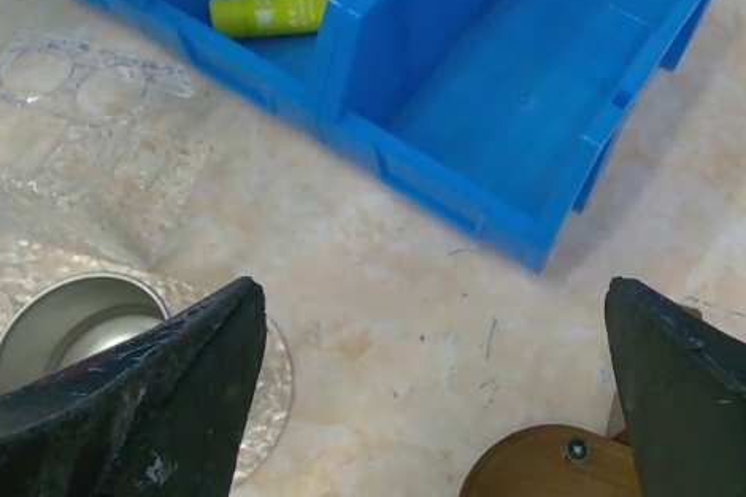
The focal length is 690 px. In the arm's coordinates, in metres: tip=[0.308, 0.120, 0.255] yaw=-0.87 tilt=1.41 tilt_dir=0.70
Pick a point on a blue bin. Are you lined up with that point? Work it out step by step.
Blue bin: pixel (510, 18)
Going straight down, the gripper lands at: (426, 474)
Offset right in the image ≈ 0.052 m
Offset up in the image ≈ 0.310 m
Image right, in the arm's axes = (cos(yaw), sin(yaw)) = (cos(-0.87), sin(-0.87)) = (0.645, -0.764)
Image up, in the arm's axes = (-sin(yaw), cos(yaw)) = (0.764, 0.645)
Move = offset right * image right + offset up * image up = 0.052 * (0.645, -0.764) + 0.310 * (0.764, 0.645) = (0.270, 0.160) m
Target = tip + move = (0.308, 0.120) + (0.270, 0.160) = (0.578, 0.280) m
Distance to move = sqrt(0.270^2 + 0.160^2) = 0.314 m
Lined up (within 0.02 m)? 0.314 >= 0.02, so no
